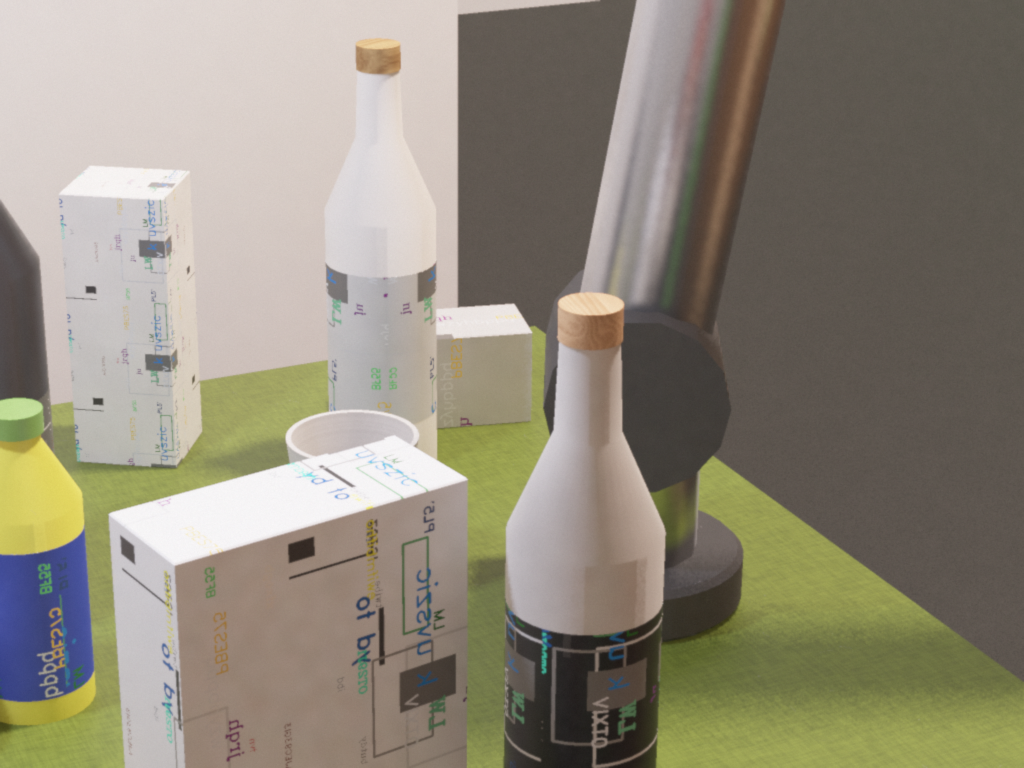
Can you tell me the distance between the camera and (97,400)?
5.146 feet

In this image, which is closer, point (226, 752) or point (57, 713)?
point (226, 752)

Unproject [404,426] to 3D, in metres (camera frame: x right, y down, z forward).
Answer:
(-0.067, 0.026, 1.396)

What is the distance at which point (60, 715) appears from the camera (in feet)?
4.139

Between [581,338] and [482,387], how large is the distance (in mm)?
630

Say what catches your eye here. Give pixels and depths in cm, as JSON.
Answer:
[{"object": "box", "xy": [131, 315], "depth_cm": 154.0}]

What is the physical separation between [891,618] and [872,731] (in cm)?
13.8

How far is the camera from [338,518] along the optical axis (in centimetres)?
102.2

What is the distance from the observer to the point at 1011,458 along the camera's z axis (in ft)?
11.569

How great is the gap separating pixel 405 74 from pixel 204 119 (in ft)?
0.597

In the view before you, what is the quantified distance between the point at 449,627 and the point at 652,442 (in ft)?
0.871

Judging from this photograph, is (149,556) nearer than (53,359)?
Yes

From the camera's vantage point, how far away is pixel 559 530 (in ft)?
3.406

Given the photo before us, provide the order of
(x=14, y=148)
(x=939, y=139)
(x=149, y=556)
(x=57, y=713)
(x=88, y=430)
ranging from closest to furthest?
(x=149, y=556) → (x=57, y=713) → (x=88, y=430) → (x=14, y=148) → (x=939, y=139)

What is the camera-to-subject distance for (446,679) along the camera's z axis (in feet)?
3.589

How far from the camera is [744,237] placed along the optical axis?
4.530m

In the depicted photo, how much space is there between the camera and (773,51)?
1264 millimetres

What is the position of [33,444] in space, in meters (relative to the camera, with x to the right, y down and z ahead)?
(-0.260, 0.033, 1.220)
